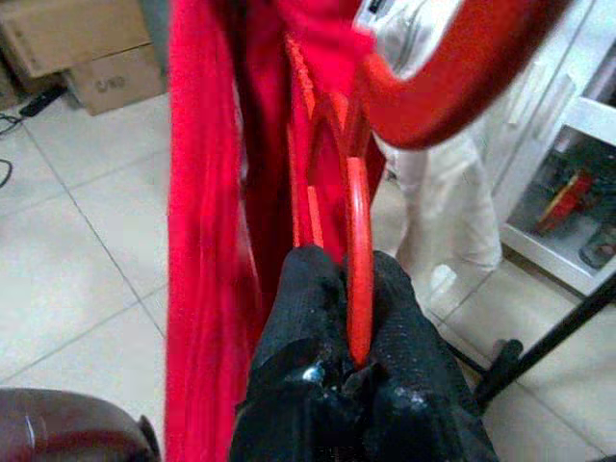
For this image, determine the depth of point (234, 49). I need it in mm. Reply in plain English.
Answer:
From the viewpoint of this photo, point (234, 49) is 168 mm away.
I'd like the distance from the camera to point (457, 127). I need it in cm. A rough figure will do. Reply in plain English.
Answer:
Seen from the camera, point (457, 127) lies at a depth of 5 cm.
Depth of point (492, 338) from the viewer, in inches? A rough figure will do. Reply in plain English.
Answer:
From the lens, point (492, 338) is about 36 in away.
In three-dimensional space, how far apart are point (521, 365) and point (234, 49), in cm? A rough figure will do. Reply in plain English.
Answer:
As the crow flies, point (521, 365) to point (234, 49) is 72 cm.
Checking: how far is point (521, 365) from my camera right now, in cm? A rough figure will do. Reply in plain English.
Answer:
The estimated depth of point (521, 365) from the camera is 67 cm.
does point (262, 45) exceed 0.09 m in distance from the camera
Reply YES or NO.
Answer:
YES
